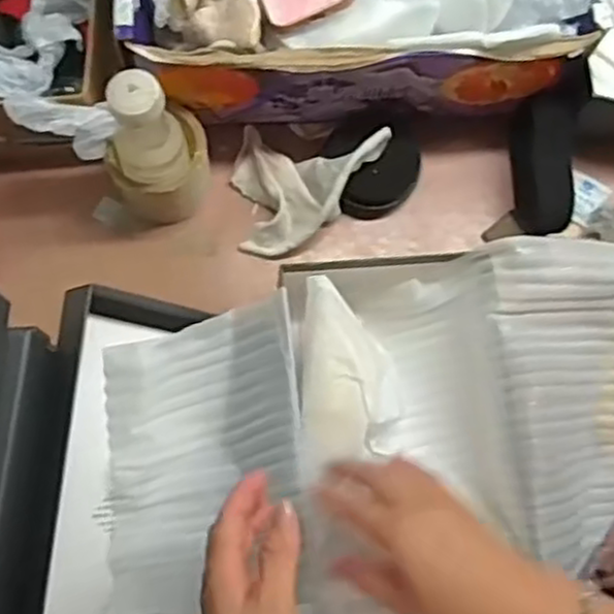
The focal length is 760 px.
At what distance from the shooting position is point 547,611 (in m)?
0.435

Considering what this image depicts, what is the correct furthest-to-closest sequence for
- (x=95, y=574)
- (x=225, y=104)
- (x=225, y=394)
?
1. (x=225, y=104)
2. (x=225, y=394)
3. (x=95, y=574)

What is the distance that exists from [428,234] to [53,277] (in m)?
0.361

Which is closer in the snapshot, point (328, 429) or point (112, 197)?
point (328, 429)

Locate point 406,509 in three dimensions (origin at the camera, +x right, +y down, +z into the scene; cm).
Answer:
(6.1, 12.5, 48.2)

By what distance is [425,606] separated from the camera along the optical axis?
1.465 feet

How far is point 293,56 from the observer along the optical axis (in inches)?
24.20

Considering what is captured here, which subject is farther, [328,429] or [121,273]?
[121,273]

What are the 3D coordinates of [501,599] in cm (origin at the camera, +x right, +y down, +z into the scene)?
(10.8, 16.3, 44.0)

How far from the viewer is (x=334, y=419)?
0.600 metres

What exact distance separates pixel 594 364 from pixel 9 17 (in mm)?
605

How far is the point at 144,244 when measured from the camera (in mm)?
710

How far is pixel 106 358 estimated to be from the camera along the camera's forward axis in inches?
23.21

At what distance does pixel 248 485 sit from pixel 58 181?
14.62 inches

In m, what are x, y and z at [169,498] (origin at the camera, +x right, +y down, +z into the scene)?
(-0.105, 0.144, 0.578)

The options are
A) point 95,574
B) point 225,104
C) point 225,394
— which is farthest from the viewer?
point 225,104

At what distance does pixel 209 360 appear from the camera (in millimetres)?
619

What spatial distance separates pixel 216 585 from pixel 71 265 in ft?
1.241

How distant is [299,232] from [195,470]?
0.236 metres

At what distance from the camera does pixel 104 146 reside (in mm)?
627

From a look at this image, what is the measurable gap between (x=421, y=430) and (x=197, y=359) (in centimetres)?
21.1

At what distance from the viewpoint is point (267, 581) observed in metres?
0.422

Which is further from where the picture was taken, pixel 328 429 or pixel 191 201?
pixel 191 201
